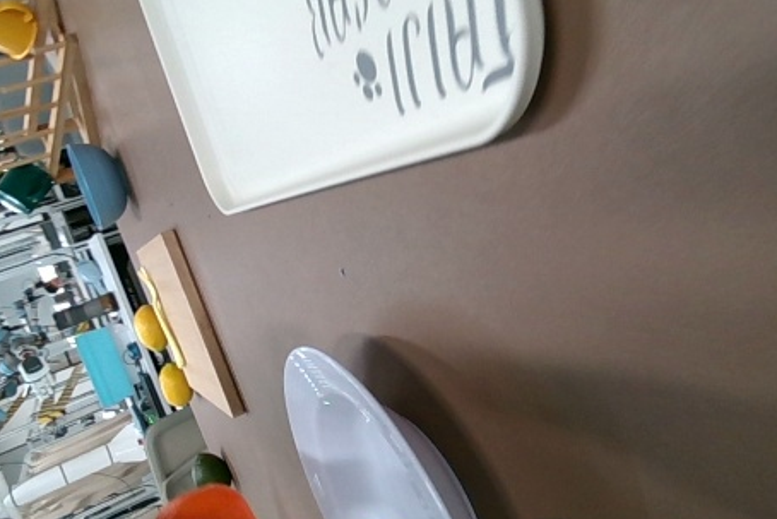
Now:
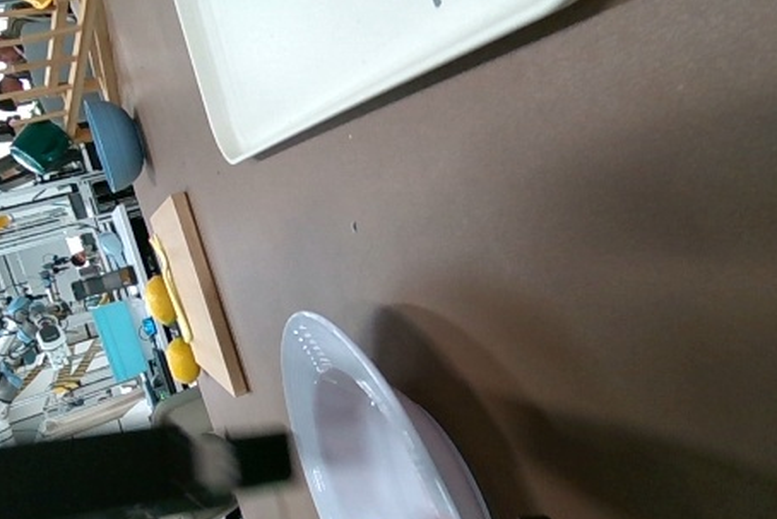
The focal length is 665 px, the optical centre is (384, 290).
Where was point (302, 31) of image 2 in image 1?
[288, 113]
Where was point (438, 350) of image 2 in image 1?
[420, 374]
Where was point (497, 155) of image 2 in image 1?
[455, 226]
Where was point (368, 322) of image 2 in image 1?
[359, 350]
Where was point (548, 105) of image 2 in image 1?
[490, 195]
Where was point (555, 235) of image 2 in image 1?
[503, 289]
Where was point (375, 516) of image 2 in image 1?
[375, 517]
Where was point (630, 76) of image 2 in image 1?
[544, 183]
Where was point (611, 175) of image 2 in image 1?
[538, 249]
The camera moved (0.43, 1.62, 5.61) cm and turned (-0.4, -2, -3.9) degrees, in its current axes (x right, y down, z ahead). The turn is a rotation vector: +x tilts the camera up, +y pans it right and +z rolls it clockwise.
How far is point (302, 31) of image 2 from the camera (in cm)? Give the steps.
In image 1: (288, 113)
Lens distortion: small
Without the rotation = (288, 113) rotated by (0.4, 2, 3.9) degrees = (324, 103)
Shift in y = 103 - 31 = 72 px
Pixels from centre = 103 - 290 = -187 px
Depth = (focal length * move down - pixels from centre * move ahead) / shift = (665 * 1.62 - (-187) * 5.61) / 72 = (1077.3 - (-1049.07)) / 72 = 2126.37 / 72 = 29.5 cm
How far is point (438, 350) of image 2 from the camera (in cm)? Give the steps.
In image 1: (420, 374)
Lens distortion: small
Without the rotation = (420, 374) rotated by (0.4, 2, 3.9) degrees = (438, 373)
Shift in y = 373 - 350 = 23 px
Pixels from centre = 373 - 290 = 83 px
Depth = (focal length * move down - pixels from centre * move ahead) / shift = (665 * 1.62 - 83 * 5.61) / 23 = (1077.3 - 465.63) / 23 = 611.67 / 23 = 26.6 cm
